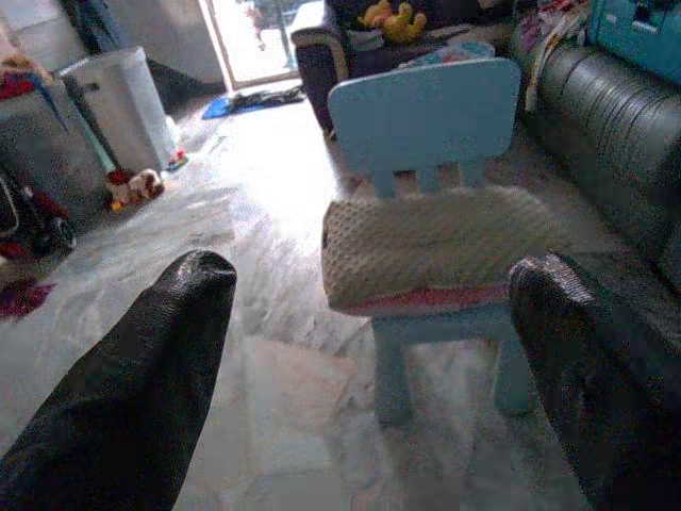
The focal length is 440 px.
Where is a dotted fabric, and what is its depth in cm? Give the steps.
Position in the image: (460, 238)
Endpoints: (322, 258), (552, 218)
Apparent size = √((552 − 322)² + (258 − 218)²) = 233 px
True size ≈ 41.5 cm
Depth = focal length × true size / apparent size = 440 × 41.5 / 233 = 78.4 cm
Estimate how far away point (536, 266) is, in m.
0.091
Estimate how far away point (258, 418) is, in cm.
101.8
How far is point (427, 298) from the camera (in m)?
0.746
